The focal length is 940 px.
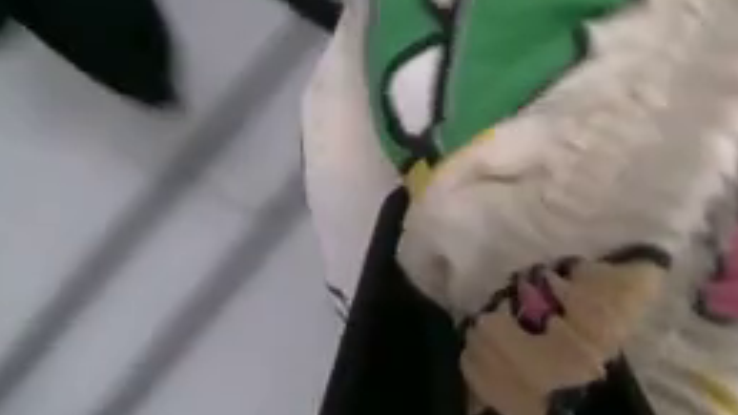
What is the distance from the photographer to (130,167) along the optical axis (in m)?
1.178

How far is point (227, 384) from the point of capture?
1.048 m

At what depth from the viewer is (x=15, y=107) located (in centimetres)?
124.9

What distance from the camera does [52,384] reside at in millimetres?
1091

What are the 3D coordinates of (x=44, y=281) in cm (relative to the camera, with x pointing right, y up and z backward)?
(-39.9, -9.2, -114.3)

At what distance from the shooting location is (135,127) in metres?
1.199

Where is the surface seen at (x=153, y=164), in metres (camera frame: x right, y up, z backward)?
(-0.271, 0.054, -1.172)

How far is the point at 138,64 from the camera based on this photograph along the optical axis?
75.5cm

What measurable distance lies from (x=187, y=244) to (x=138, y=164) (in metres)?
0.134

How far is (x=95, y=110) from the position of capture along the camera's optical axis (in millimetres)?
1222

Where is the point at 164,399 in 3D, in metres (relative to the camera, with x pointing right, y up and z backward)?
(-0.232, -0.218, -1.057)

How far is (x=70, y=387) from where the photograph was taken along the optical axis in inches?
42.70

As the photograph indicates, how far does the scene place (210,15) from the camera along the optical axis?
123.6 centimetres
